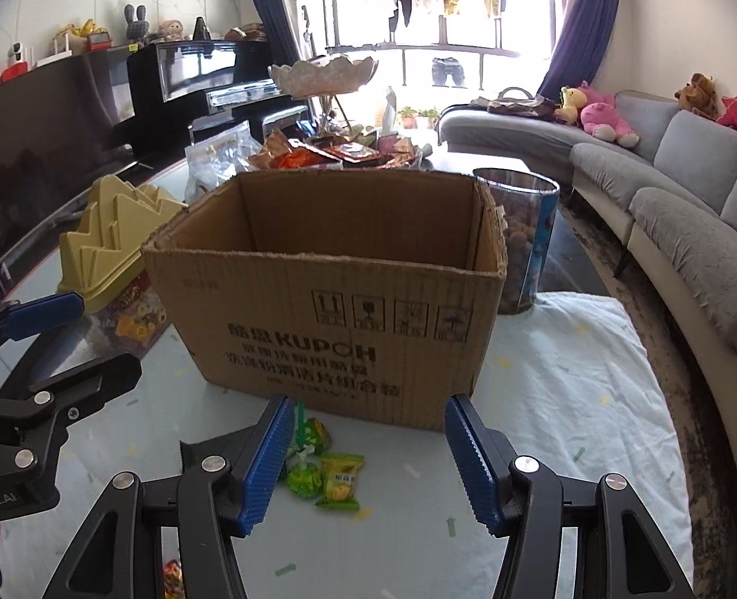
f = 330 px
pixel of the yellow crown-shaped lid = (111, 234)
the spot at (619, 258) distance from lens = 114.3 centimeters
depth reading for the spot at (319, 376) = 21.7 centimeters
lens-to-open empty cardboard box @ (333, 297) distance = 16.5 centimeters
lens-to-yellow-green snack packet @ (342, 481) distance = 19.4 centimeters
